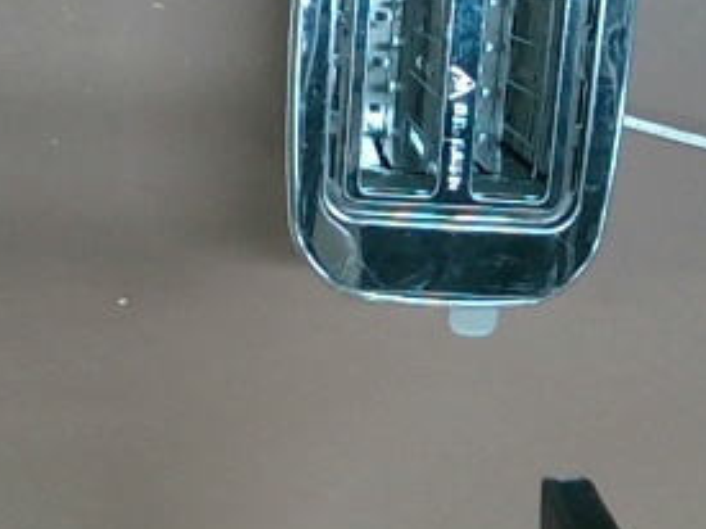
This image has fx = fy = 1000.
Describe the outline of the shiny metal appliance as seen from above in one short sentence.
It is a rectangle with rounded corners.
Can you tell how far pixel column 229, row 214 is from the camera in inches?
25 inches from the camera.
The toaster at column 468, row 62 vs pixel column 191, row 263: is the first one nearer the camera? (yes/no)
Yes.
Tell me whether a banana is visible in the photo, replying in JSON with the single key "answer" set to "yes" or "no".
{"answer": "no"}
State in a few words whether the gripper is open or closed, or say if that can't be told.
Can't tell; only one dark tip shows.
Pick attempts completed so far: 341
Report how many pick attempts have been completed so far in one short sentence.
So far, 341 pick attempts have been completed.
